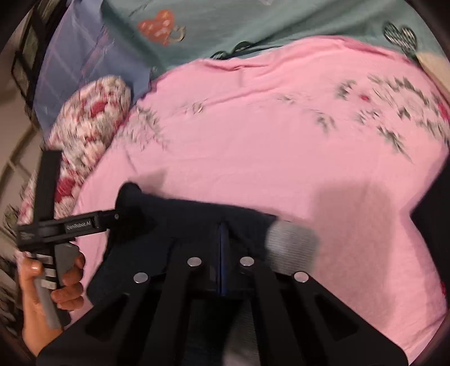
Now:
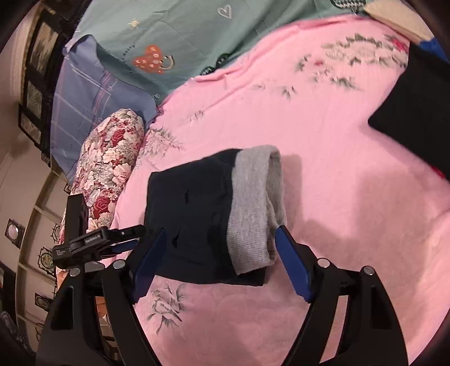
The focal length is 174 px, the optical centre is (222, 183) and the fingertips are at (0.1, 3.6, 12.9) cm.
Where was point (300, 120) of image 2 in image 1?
[338, 173]
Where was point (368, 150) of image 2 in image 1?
[401, 249]
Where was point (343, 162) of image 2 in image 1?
[376, 257]
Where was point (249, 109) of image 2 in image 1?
[269, 125]
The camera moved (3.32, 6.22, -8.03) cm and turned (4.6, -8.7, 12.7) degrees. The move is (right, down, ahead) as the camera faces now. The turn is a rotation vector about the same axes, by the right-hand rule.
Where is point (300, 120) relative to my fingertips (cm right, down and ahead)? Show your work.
In image 1: (338, 173)
Lens distortion: too large to triangulate
Depth ~ 21.9 cm
Right of the camera ~ 11.1 cm
Down from the camera ~ -9.0 cm
Offset = (right, down, depth) - fingertips = (11.1, -9.0, 21.9) - (0.1, 3.6, 12.9) = (11.0, -12.6, 9.0) cm
Is that point where the fingertips would close? no
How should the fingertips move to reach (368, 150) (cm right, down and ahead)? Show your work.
In image 1: (401, 249)
Lens distortion: too large to triangulate
Depth ~ 13.4 cm
Right of the camera ~ 15.5 cm
Down from the camera ~ -3.5 cm
Offset = (right, down, depth) - fingertips = (15.5, -3.5, 13.4) - (0.1, 3.6, 12.9) = (15.4, -7.1, 0.5) cm
Is that point where the fingertips would close? no
